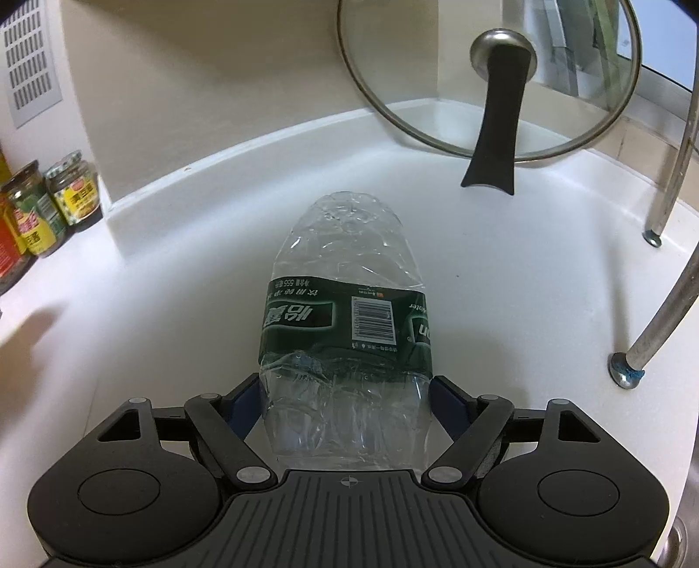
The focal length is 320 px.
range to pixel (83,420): 155 mm
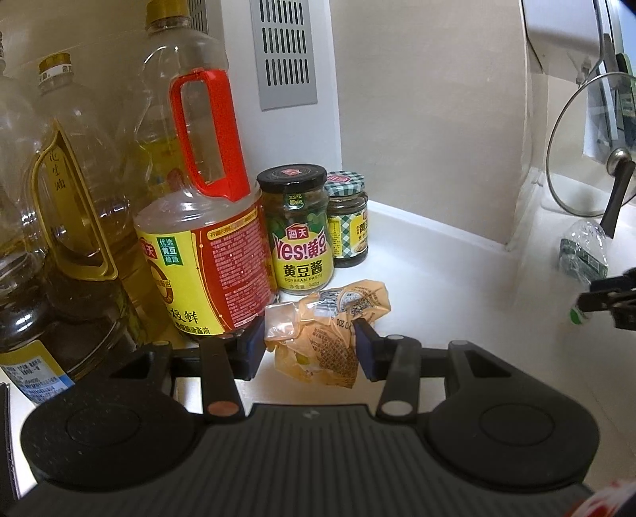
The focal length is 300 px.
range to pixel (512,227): 242 mm
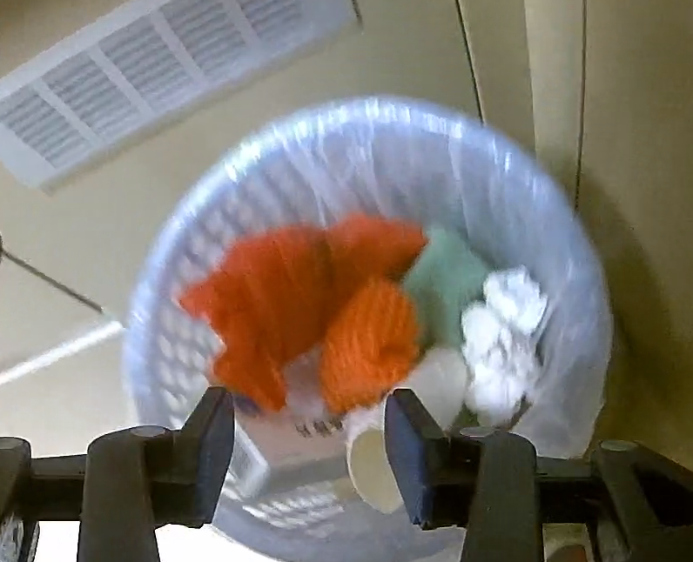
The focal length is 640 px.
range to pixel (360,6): 345 mm
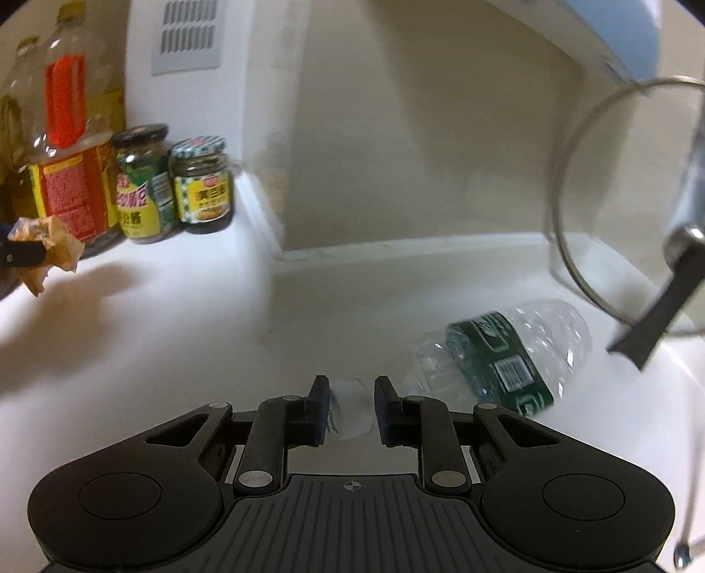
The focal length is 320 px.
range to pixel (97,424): 158 mm
